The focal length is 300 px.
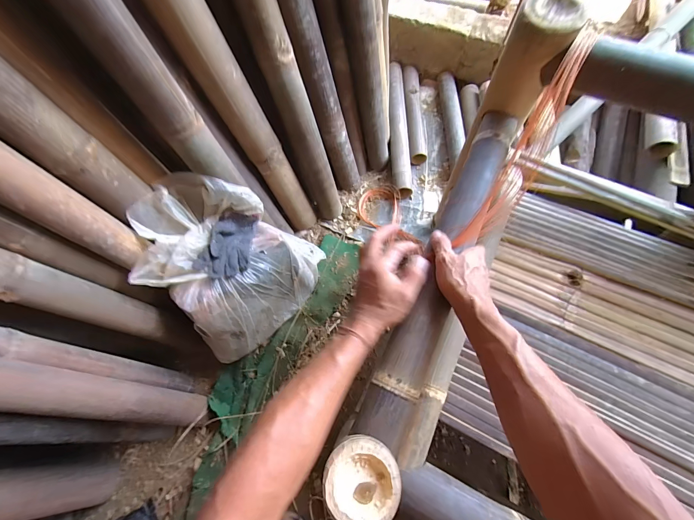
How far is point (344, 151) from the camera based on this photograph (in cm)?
88.8

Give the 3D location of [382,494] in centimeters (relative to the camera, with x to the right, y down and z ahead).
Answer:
(3.5, 23.7, 30.6)

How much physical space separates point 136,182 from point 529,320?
74.9 cm

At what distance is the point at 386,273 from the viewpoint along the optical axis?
1.261 feet

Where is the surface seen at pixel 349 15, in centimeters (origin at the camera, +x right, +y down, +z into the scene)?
(0.6, -52.1, 64.7)

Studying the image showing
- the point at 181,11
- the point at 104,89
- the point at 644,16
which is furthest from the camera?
the point at 644,16

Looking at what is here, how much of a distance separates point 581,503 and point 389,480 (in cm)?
15.9

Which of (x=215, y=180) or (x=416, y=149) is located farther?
(x=416, y=149)

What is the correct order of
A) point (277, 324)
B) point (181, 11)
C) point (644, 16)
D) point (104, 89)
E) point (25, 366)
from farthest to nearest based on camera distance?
point (644, 16)
point (277, 324)
point (104, 89)
point (181, 11)
point (25, 366)

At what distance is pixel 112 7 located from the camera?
391 millimetres

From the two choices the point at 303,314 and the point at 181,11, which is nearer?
the point at 181,11

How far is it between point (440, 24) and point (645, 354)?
112.4 cm

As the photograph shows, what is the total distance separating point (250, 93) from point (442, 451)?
0.912m

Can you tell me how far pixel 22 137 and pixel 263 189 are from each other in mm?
440

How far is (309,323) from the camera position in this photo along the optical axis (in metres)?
0.824

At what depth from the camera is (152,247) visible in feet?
1.954

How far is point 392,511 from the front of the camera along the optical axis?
0.963ft

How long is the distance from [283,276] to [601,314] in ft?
2.035

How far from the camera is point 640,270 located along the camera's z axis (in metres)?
0.539

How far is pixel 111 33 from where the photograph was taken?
0.403 meters

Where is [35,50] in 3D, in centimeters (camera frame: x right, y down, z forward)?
(-44.6, -30.0, 43.5)

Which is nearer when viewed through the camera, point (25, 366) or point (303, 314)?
point (25, 366)

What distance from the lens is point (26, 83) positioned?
41.0 centimetres
